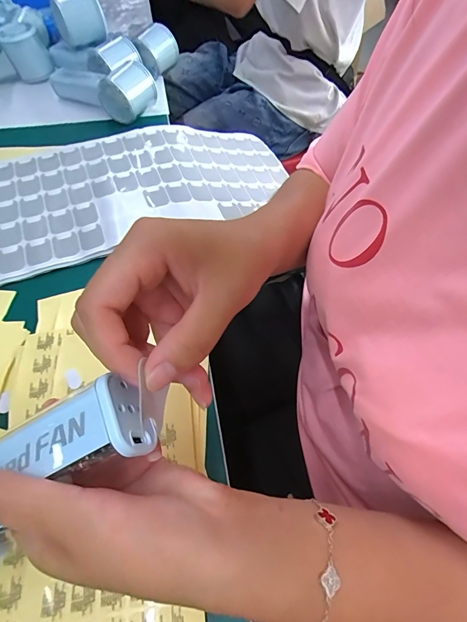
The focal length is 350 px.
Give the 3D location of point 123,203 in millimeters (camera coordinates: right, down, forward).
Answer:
(-122, -119, 405)

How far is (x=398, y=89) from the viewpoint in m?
0.219

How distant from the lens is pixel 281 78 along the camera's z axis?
77.5 centimetres

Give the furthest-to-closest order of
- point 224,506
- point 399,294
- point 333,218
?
point 333,218, point 399,294, point 224,506

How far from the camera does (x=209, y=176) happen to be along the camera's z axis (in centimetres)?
45.4

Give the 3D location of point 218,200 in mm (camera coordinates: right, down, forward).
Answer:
(-17, -130, 425)

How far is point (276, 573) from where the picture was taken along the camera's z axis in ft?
0.477

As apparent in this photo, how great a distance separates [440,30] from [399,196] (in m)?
0.088

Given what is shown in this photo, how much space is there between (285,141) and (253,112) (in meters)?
0.101

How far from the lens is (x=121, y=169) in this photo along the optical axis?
437 mm

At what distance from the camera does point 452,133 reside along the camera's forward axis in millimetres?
183

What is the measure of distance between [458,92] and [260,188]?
0.993ft

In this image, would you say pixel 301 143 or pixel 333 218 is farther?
pixel 301 143

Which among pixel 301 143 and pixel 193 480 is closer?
pixel 193 480

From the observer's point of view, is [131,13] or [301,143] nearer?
[131,13]

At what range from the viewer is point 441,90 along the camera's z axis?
0.618 feet

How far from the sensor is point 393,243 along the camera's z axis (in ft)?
0.694

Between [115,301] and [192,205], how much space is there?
0.919ft

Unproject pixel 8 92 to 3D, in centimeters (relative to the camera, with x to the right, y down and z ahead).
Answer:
(-35.2, -34.1, 58.2)

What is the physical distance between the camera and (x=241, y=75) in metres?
0.821

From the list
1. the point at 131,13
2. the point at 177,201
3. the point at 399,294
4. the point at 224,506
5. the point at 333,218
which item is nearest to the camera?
the point at 224,506

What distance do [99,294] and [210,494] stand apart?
4.22 inches

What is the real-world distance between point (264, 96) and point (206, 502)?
830 millimetres
